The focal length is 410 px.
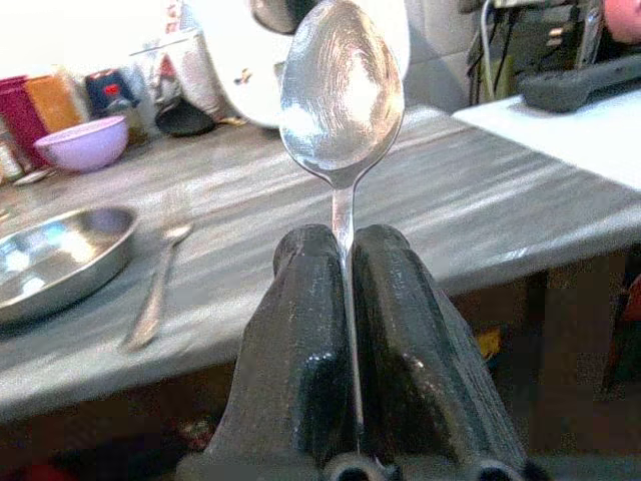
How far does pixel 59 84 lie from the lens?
700 millimetres

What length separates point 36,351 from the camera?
0.806 feet

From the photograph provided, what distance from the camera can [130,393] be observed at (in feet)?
0.753

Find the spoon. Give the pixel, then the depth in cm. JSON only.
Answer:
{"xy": [343, 90], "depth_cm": 11.9}

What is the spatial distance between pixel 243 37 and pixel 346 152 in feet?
1.816

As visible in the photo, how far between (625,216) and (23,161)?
2.804 ft

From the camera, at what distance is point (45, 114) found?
70.2 cm

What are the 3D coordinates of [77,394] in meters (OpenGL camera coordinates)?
(-0.132, -0.088, -0.221)

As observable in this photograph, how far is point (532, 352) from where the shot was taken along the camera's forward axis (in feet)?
1.019

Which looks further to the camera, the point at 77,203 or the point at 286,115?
the point at 77,203

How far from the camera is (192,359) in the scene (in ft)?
0.735

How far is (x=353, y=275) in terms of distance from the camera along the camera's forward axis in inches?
3.71

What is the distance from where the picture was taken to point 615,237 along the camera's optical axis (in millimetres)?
234

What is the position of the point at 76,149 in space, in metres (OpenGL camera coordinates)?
(-0.372, 0.129, -0.619)

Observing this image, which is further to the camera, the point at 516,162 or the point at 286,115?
the point at 516,162

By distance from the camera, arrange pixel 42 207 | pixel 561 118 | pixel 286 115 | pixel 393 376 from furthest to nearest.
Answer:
pixel 42 207 → pixel 561 118 → pixel 286 115 → pixel 393 376

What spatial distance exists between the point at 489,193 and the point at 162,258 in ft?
0.843
